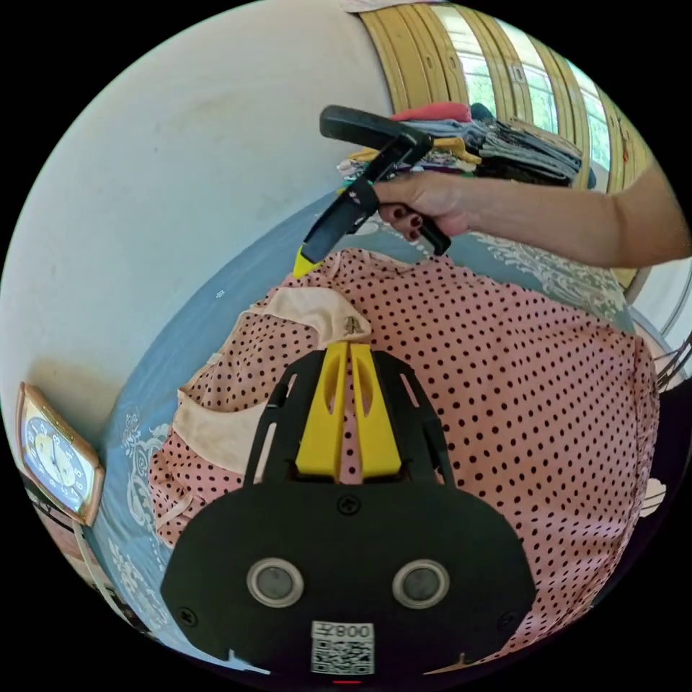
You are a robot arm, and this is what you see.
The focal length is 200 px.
Which is the closer of the two, the spot at (339, 184) or the spot at (184, 450)?
The spot at (184, 450)
Distance of the spot at (415, 440) from the lens?
0.069 m
How far is the spot at (500, 300) from where the picture was taken?
0.214 m
distance from the spot at (339, 184) to the spot at (365, 504)?
0.993 m
